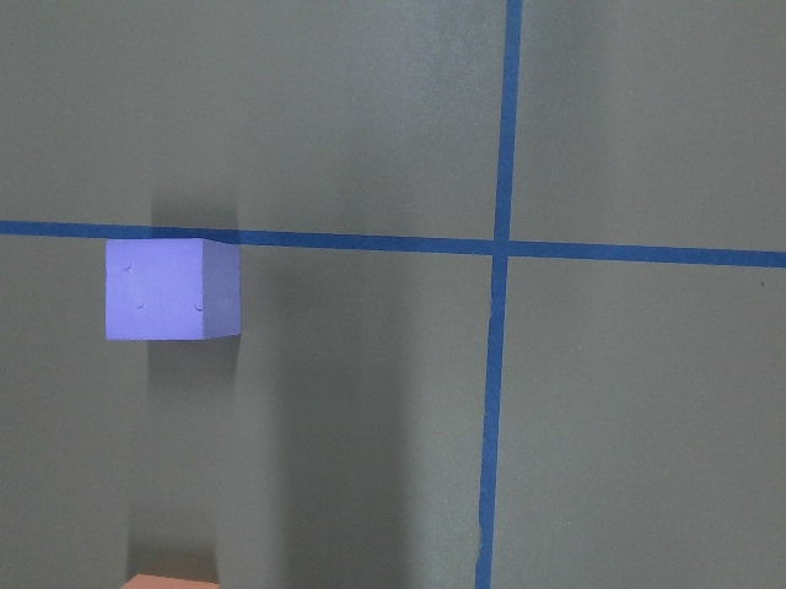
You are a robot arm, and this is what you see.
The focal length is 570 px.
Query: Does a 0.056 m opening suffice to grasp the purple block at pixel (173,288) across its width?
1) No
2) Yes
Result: 1
